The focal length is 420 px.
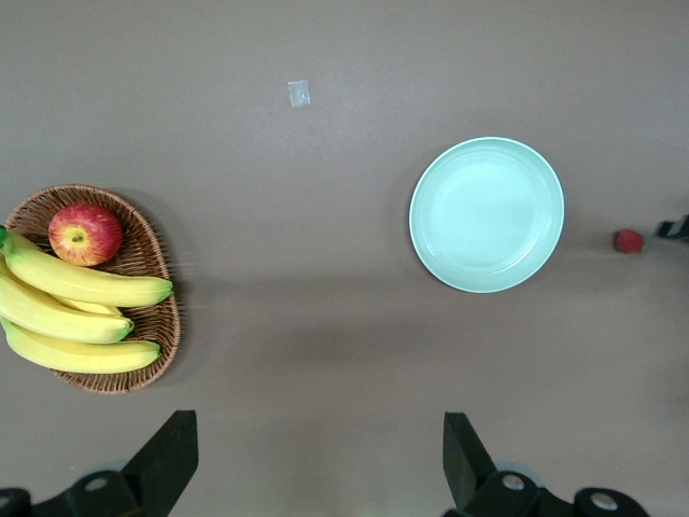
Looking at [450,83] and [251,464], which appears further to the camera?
[251,464]

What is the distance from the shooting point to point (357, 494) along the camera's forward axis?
62.1 cm

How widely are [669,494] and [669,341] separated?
0.805ft

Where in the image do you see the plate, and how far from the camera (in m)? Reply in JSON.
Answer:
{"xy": [487, 213], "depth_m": 0.540}

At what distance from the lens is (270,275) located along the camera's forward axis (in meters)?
0.554

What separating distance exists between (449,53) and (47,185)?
53.0 cm

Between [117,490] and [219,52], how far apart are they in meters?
0.515

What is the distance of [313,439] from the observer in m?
0.602

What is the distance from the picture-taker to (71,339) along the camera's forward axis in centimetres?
48.9

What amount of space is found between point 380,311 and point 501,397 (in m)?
0.218

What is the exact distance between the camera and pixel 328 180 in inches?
20.94

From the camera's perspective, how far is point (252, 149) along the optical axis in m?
0.523

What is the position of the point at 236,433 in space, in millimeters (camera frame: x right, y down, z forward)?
(-161, 245, 598)

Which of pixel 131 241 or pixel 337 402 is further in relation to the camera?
pixel 337 402

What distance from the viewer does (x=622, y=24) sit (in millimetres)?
502

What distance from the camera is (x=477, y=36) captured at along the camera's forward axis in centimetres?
50.2

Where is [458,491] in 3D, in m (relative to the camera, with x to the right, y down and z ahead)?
(0.034, 0.071, 0.129)
